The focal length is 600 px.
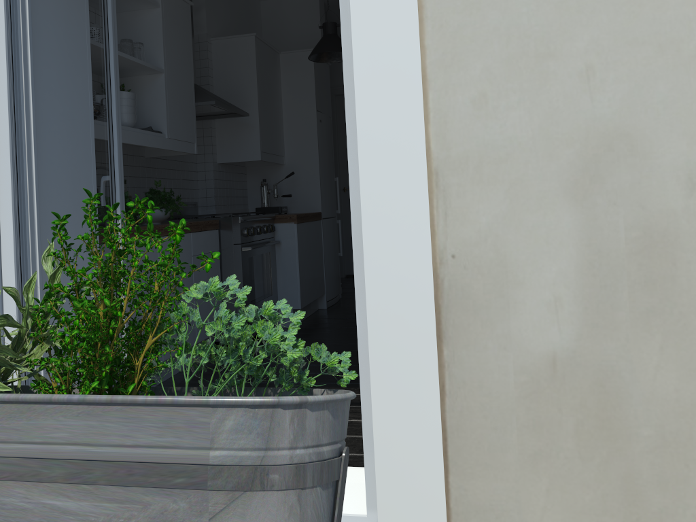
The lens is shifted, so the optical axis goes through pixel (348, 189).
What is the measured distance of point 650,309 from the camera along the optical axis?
1.33 metres

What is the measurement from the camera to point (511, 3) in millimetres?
1401

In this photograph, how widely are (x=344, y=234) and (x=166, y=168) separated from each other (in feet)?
12.0

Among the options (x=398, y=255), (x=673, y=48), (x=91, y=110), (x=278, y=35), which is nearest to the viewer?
(x=673, y=48)

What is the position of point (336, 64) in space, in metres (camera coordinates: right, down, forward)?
(-0.15, -1.62, 7.74)

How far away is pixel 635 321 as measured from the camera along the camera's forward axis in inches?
52.7

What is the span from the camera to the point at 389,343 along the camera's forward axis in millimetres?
1541

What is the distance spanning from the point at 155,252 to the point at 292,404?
9.50 feet

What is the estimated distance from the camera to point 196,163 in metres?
4.89

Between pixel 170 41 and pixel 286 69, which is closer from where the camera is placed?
pixel 170 41

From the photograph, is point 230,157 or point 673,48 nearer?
point 673,48

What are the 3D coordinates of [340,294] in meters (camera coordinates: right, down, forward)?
(-0.07, 1.05, 6.00)

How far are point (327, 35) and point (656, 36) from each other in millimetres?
3695

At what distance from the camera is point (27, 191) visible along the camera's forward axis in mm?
1982

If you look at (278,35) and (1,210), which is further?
(278,35)

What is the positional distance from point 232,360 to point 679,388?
45.0 inches

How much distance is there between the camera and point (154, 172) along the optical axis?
424 cm

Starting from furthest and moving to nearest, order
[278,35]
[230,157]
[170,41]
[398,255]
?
1. [278,35]
2. [230,157]
3. [170,41]
4. [398,255]

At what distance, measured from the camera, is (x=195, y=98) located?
4115 millimetres

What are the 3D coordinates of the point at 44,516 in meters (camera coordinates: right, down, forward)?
(-0.26, 0.28, 0.51)

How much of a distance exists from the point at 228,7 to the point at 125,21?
1.76 metres

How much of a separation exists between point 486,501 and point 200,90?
344 cm

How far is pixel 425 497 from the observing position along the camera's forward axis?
1517 millimetres
